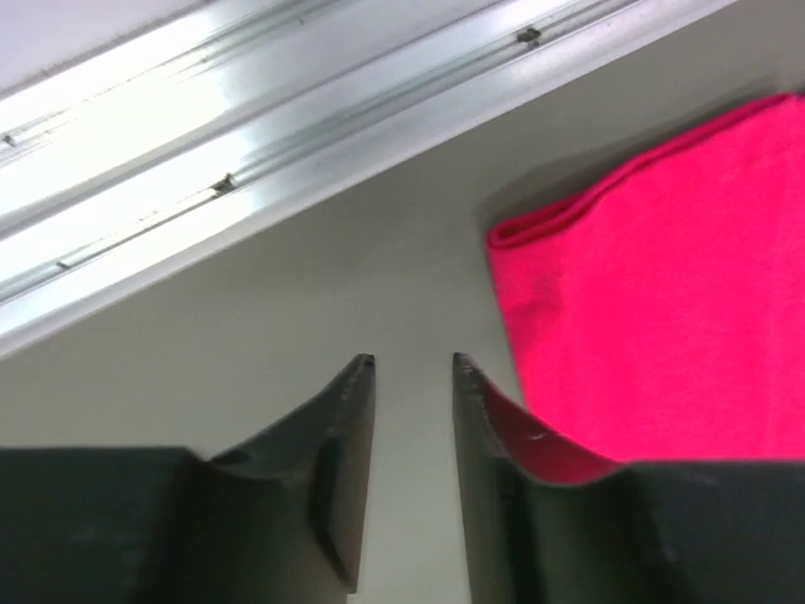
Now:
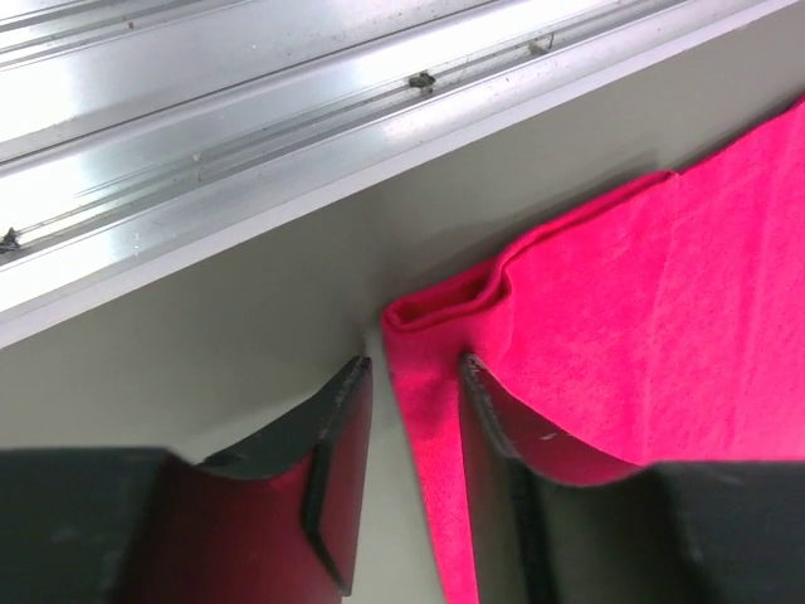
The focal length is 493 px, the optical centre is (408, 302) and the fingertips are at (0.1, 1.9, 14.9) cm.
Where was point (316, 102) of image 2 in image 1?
[437, 62]
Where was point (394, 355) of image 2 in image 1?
[496, 270]
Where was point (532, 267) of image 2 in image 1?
[630, 195]
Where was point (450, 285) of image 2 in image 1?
[549, 210]
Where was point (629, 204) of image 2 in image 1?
[735, 131]
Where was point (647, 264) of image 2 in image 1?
[762, 193]
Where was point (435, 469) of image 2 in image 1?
[535, 378]
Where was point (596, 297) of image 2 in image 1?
[704, 226]
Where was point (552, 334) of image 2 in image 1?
[655, 261]
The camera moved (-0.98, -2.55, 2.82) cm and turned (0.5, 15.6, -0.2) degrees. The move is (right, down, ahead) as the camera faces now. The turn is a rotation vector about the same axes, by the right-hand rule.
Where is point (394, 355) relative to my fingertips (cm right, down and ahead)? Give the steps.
In image 1: (496, 270)
Lens distortion: small
Without the rotation = (496, 270) rotated by (-0.5, -15.6, 0.2) degrees = (361, 275)
Shift in y = 275 − 355 = -80 px
Pixels from centre = 275 − 302 = -27 px
Depth = (focal length × move down − pixels from centre × move ahead) ÷ shift = (493 × (-2.55) − (-27) × 2.82) ÷ (-80) = (-1257.15 − (-76.14)) ÷ (-80) = -1181.01 ÷ (-80) = 14.8 cm
Right of the camera = (x − centre x) × depth ÷ focal length = (394 − 408) × 14.8 ÷ 493 = -0.4 cm
Down from the camera = (y − centre y) × depth ÷ focal length = (355 − 302) × 14.8 ÷ 493 = 1.6 cm
From the fingertips = (right, down, depth) − fingertips = (-0.4, 1.6, 14.8) − (0.1, 1.9, 14.9) = (-0.5, -0.3, -0.1) cm
Would closing now pinch that exact spot? yes
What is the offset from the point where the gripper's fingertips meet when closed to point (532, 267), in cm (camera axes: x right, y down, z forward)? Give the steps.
In image 1: (630, 195)
Lens distortion: small
Without the rotation = (630, 195) rotated by (-0.5, -15.6, 0.2) degrees = (483, 208)
Shift in y = 208 − 267 = -59 px
Pixels from centre = 208 − 302 = -94 px
Depth = (focal length × move down − pixels from centre × move ahead) ÷ shift = (493 × (-2.55) − (-94) × 2.82) ÷ (-59) = (-1257.15 − (-265.08)) ÷ (-59) = -992.07 ÷ (-59) = 16.8 cm
Right of the camera = (x − centre x) × depth ÷ focal length = (532 − 408) × 16.8 ÷ 493 = 4.2 cm
Down from the camera = (y − centre y) × depth ÷ focal length = (267 − 302) × 16.8 ÷ 493 = -1.2 cm
From the fingertips = (right, down, depth) − fingertips = (4.2, -1.2, 16.8) − (0.1, 1.9, 14.9) = (4.1, -3.1, 1.9) cm
Would closing now pinch that exact spot? no
